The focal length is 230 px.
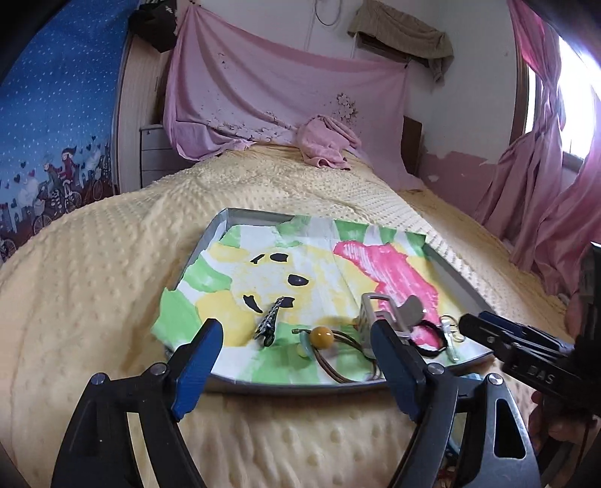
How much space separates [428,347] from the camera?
19.4 cm

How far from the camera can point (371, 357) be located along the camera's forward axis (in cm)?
17.2

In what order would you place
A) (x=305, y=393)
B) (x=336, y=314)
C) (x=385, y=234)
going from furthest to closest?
1. (x=385, y=234)
2. (x=336, y=314)
3. (x=305, y=393)

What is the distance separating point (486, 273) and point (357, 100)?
1401 millimetres

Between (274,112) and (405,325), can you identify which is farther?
(274,112)

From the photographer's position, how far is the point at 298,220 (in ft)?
1.082

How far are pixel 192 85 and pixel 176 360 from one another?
151.4 cm

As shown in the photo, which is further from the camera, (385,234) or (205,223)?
(385,234)

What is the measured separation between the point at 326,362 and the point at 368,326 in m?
0.047

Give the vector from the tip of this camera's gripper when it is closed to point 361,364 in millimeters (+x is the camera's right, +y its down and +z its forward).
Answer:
(52, 47, 36)

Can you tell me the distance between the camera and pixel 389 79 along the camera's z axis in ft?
3.975

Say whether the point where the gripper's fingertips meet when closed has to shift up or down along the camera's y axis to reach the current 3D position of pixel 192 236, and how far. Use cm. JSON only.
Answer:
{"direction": "up", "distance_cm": 6.8}

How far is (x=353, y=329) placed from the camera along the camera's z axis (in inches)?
7.95

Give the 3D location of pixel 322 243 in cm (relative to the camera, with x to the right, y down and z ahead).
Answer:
(3.6, -2.5, 32.7)

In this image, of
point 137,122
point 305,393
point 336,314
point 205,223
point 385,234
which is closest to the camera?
point 305,393

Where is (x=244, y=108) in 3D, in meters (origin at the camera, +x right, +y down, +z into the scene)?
(-0.305, -0.890, 1.109)

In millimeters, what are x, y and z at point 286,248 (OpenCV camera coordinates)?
(-14, -17, 302)

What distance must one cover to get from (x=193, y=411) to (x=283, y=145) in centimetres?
122.7

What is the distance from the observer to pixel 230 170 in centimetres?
64.3

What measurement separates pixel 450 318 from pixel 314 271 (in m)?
0.188

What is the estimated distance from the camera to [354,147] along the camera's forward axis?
1138mm

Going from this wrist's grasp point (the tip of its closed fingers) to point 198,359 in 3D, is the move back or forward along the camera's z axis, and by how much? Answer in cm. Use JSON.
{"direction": "back", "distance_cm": 5.0}

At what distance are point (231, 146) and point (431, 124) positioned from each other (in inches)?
58.94

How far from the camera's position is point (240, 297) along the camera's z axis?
0.207 metres

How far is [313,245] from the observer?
1.050ft

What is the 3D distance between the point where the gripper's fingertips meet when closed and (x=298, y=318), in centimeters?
7.2

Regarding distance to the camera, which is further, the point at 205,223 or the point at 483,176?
the point at 483,176
